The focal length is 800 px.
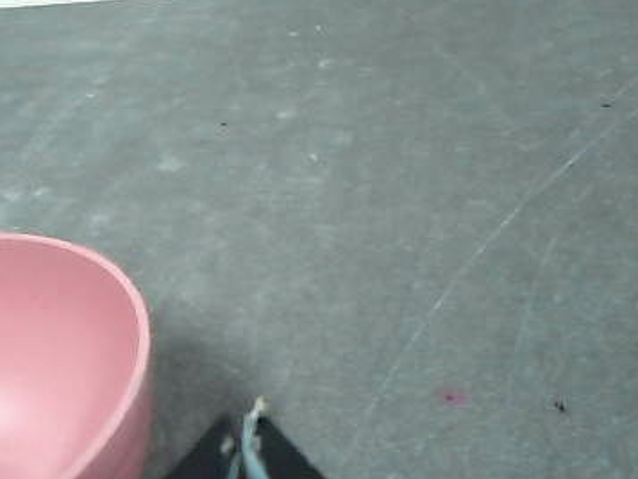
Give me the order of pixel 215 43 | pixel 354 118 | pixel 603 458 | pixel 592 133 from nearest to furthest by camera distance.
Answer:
pixel 603 458
pixel 592 133
pixel 354 118
pixel 215 43

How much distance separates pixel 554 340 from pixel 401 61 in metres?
0.304

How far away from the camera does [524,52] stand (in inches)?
22.32

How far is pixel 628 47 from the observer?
0.560 meters

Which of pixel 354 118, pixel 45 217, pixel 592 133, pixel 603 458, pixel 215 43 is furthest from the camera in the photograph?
pixel 215 43

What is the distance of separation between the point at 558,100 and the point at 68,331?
341 millimetres

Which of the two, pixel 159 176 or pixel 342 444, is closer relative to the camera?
pixel 342 444

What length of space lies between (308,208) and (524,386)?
15.9cm

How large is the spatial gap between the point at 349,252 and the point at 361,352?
7.2 cm

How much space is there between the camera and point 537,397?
296 millimetres

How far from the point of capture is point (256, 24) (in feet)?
2.208

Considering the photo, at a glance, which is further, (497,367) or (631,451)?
(497,367)

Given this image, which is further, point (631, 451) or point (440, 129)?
point (440, 129)

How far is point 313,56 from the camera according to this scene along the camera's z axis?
1.972ft

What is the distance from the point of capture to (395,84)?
1.778ft

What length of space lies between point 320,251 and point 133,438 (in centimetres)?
20.1

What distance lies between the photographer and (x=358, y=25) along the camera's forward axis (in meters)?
0.645

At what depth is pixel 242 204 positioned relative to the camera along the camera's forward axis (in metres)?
0.428

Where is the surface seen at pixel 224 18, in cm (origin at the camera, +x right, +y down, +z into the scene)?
(-8.1, -18.9, 69.5)

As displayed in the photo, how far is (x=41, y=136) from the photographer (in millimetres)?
521

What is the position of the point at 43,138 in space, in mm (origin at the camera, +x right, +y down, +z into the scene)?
(-180, -67, 518)

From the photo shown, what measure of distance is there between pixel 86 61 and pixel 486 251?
396 mm

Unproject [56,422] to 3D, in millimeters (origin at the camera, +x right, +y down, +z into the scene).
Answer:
(-93, 65, 278)
